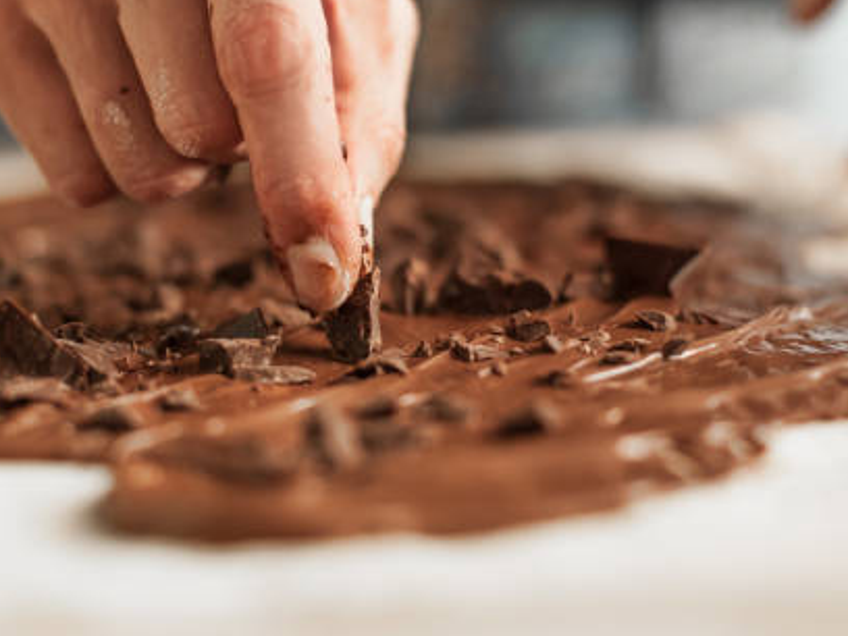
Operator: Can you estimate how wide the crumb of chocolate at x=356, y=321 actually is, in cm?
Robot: Maybe 1.1 cm.
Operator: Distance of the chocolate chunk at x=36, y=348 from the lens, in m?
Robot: It's 0.279 m away.
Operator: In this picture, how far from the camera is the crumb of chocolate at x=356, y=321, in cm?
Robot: Close to 28.3 cm.
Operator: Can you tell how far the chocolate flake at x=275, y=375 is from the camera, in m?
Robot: I'd estimate 0.270 m.
